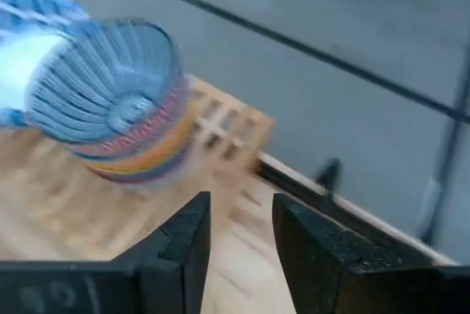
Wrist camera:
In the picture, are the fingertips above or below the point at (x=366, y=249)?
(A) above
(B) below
(A) above
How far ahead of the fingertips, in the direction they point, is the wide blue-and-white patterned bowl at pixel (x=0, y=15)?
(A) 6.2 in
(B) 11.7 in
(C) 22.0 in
(B) 11.7 in
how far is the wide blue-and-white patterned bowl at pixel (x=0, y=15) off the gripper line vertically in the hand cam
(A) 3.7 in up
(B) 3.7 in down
(A) 3.7 in up
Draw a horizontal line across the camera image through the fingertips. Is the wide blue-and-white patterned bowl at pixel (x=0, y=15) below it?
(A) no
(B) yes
(A) no
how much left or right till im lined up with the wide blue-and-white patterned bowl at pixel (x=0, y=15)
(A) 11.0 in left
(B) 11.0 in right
(A) 11.0 in left
